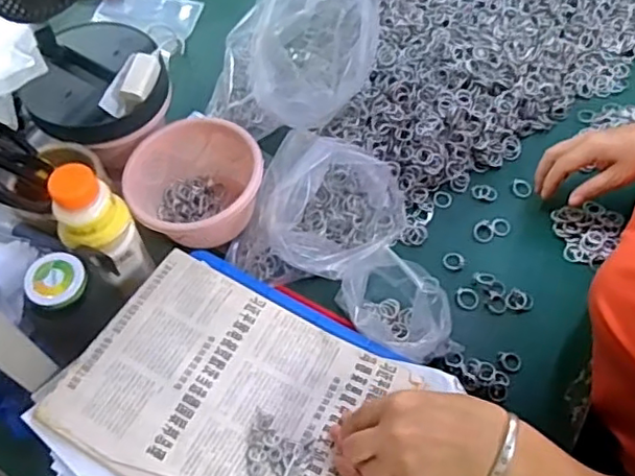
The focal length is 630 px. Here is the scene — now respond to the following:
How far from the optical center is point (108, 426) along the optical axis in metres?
0.53

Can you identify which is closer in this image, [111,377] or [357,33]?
[111,377]

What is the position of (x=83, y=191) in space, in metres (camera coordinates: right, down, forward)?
(-0.208, -0.041, 0.561)

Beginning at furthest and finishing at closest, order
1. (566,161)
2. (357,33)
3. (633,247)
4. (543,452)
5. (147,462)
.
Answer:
(357,33), (566,161), (633,247), (147,462), (543,452)

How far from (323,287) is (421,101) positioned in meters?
0.26

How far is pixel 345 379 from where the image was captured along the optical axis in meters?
0.57

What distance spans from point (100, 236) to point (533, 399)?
0.45 metres

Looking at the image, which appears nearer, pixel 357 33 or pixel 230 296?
pixel 230 296

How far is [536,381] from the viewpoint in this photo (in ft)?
2.15

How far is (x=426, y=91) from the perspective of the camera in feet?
2.58

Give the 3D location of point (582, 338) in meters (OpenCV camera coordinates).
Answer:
(0.284, 0.108, 0.680)

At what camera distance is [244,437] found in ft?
1.77

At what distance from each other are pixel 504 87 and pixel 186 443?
1.881 ft

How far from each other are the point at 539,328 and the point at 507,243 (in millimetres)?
106

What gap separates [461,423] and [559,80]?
57.9 cm

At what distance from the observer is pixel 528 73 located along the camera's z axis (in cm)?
82.3

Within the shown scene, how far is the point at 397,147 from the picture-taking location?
29.77 inches

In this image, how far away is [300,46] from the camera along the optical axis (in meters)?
0.88

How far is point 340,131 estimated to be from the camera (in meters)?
0.76

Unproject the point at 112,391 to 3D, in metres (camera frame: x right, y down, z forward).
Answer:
(-0.175, 0.132, 0.542)

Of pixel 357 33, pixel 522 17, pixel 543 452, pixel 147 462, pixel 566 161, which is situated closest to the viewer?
pixel 543 452

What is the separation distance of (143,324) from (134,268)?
9.3cm

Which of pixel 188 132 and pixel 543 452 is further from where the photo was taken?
pixel 188 132
